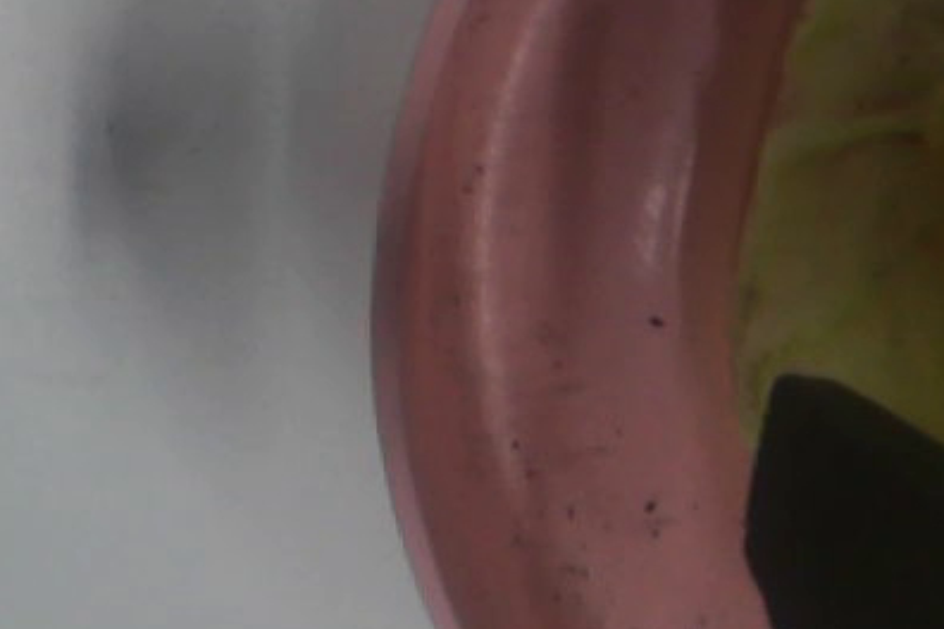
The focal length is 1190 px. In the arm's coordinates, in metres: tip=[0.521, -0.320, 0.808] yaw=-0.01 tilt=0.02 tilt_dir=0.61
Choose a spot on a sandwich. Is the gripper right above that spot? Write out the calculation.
Sandwich: pixel (916, 110)
Going straight down, the gripper lands at: (306, 250)
Gap right in the image ≈ 0.074 m
Gap up in the image ≈ 0.027 m
Image right, in the arm's axes = (cos(yaw), sin(yaw)) = (cos(-0.01), sin(-0.01)) = (1.000, -0.010)
Image up, in the arm's axes = (-sin(yaw), cos(yaw)) = (0.010, 1.000)
Move = gap right × image right + gap up × image up = 0.074 × (1.000, -0.010) + 0.027 × (0.010, 1.000) = (0.074, 0.026) m
Target = tip + move = (0.521, -0.320) + (0.074, 0.026) = (0.595, -0.294) m
Length of the move = √(0.074² + 0.026²) = 0.078 m
Lined up (within 0.02 m)? 0.078 ≥ 0.02, so no
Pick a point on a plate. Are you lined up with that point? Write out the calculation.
Plate: pixel (559, 346)
Going straight down, the gripper lands at: (306, 250)
Gap right in the image ≈ 0.034 m
Gap up in the image ≈ -0.008 m
Image right, in the arm's axes = (cos(yaw), sin(yaw)) = (cos(-0.01), sin(-0.01)) = (1.000, -0.010)
Image up, in the arm's axes = (-sin(yaw), cos(yaw)) = (0.010, 1.000)
Move = gap right × image right + gap up × image up = 0.034 × (1.000, -0.010) + (-0.008) × (0.010, 1.000) = (0.034, -0.008) m
Target = tip + move = (0.521, -0.320) + (0.034, -0.008) = (0.555, -0.328) m
Length of the move = √(0.034² + (-0.008)²) = 0.035 m
Lined up (within 0.02 m)? 0.035 ≥ 0.02, so no
